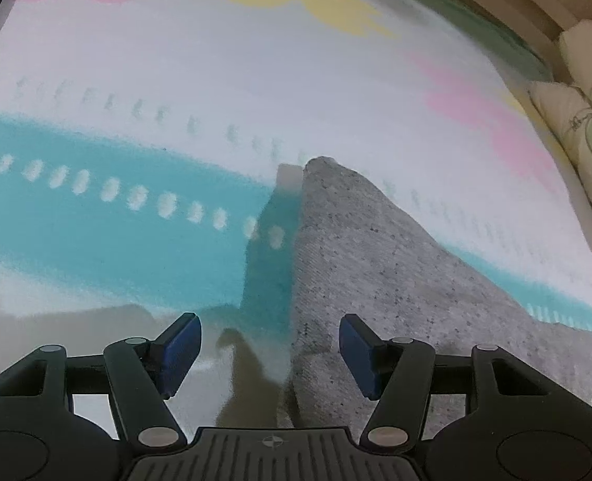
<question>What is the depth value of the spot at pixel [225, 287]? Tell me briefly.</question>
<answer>Along the camera's viewing axis, the spot at pixel [225, 287] is 8.1 inches out.</answer>
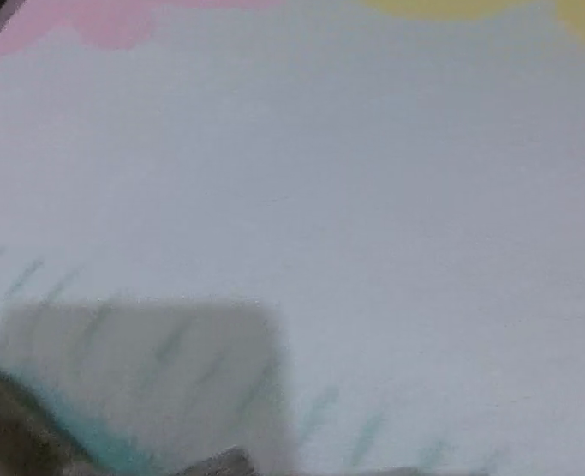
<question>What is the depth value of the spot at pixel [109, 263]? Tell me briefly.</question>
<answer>Along the camera's viewing axis, the spot at pixel [109, 263] is 9.1 inches out.</answer>
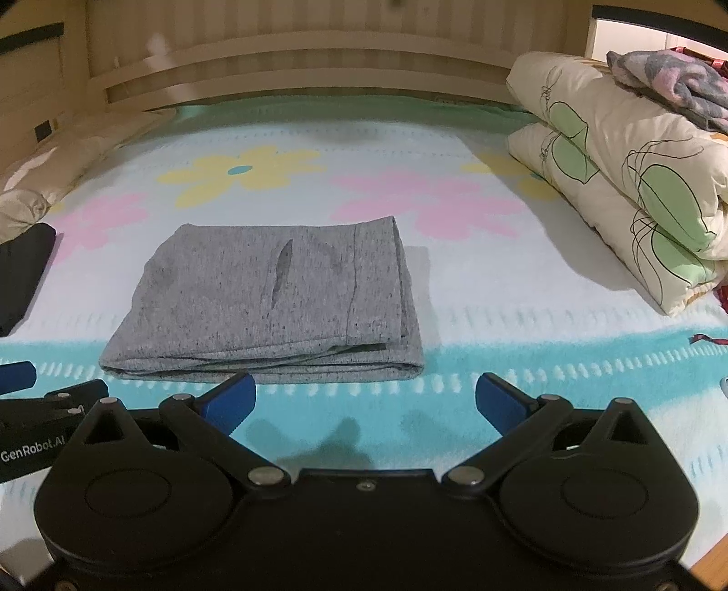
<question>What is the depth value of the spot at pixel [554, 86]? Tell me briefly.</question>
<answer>Along the camera's viewing axis, the spot at pixel [554, 86] is 19.1 inches out.</answer>
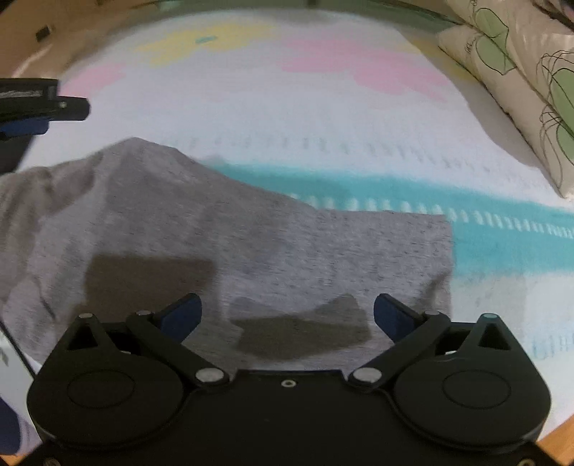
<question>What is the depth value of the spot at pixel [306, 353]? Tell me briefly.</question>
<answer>Along the camera's viewing axis, the spot at pixel [306, 353] is 6.3 inches out.</answer>
